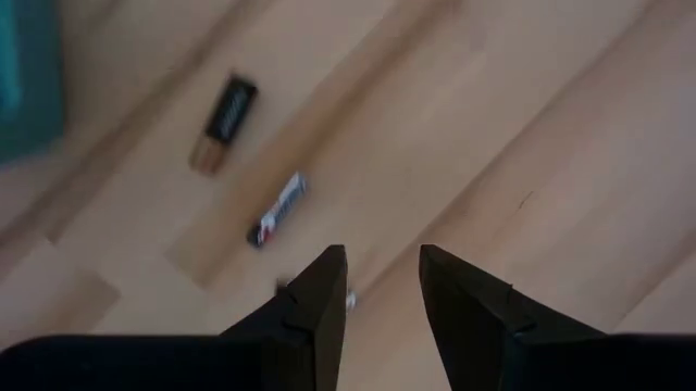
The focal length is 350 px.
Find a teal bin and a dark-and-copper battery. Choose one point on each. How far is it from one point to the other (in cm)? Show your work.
Teal bin: at (29, 38), depth ≈ 13.1 cm
Dark-and-copper battery: at (219, 136), depth ≈ 15.9 cm
Offset in the image plane ≈ 6.9 cm
Depth offset = 15.9 − 13.1 = 2.8 cm
Distance = √(offset in the image plane² + depth offset²) = √(6.9² + 2.8²) = 7.4 cm
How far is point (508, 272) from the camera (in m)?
0.20
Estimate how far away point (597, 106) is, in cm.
18.9
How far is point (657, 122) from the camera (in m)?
0.20
